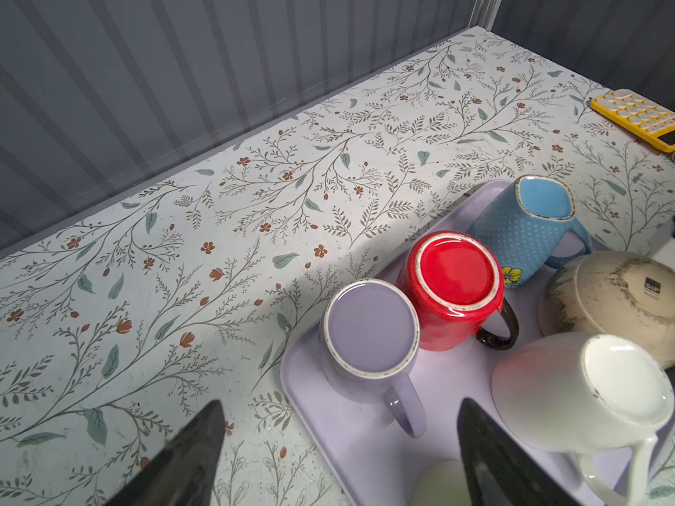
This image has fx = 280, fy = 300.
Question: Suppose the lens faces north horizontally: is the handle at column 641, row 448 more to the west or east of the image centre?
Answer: east

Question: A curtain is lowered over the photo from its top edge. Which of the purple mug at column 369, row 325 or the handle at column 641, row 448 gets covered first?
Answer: the purple mug

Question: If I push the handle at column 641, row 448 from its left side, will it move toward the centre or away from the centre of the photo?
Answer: away from the centre

